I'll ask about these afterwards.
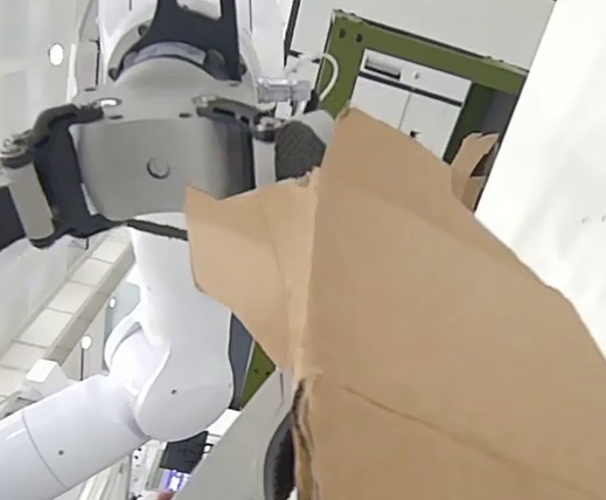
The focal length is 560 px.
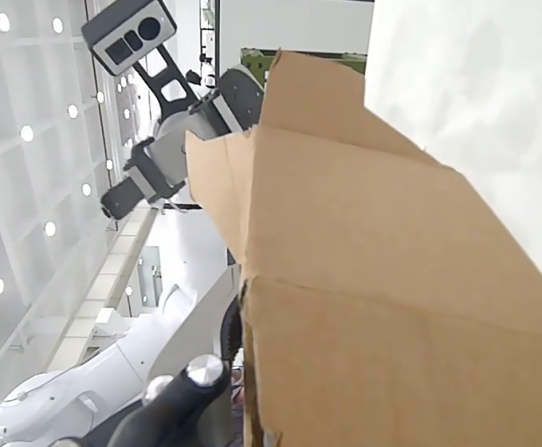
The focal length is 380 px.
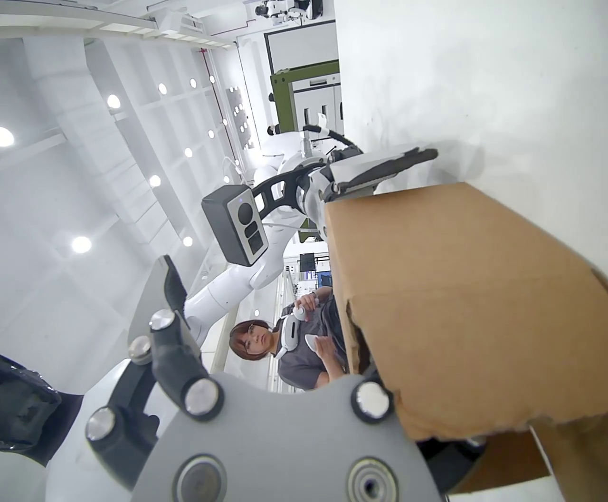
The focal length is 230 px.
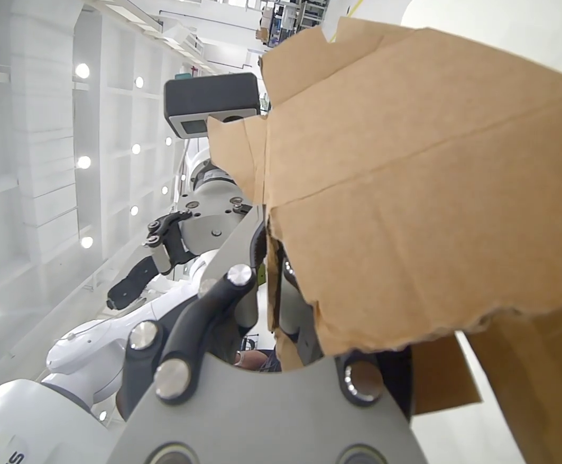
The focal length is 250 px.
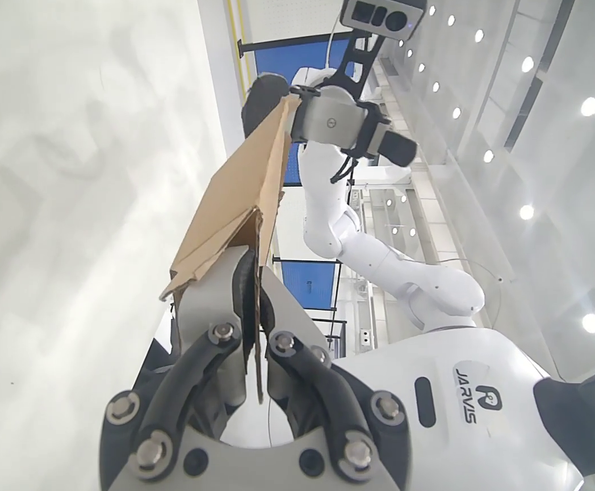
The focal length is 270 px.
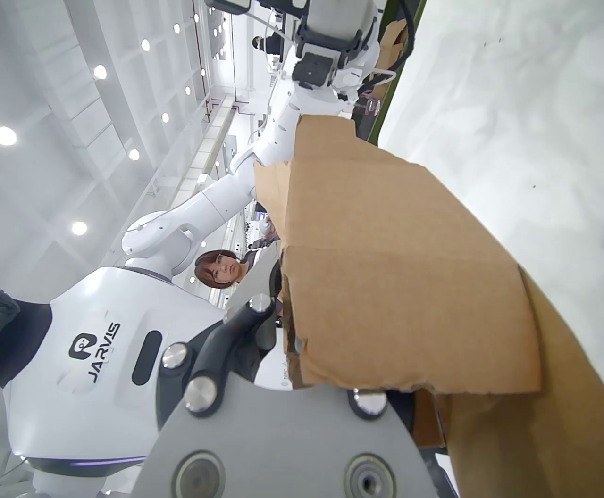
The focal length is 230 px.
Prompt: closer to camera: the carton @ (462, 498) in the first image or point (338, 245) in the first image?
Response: carton @ (462, 498) in the first image

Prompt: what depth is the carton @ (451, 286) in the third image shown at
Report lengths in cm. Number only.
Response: 7.0

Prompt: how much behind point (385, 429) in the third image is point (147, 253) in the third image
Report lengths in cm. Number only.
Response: 470.9

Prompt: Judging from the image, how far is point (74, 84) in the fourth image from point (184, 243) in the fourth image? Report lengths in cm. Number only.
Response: 579.2

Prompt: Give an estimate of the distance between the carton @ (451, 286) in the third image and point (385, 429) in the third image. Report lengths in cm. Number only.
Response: 4.6

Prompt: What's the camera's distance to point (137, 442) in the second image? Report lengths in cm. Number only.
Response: 6.4

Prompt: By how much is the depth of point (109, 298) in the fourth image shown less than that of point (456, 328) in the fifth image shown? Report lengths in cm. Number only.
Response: 33.9

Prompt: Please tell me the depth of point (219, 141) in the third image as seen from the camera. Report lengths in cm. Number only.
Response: 714.9

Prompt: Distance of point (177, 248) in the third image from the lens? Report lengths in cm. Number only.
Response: 541.2

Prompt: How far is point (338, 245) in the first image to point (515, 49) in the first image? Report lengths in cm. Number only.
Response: 173.8

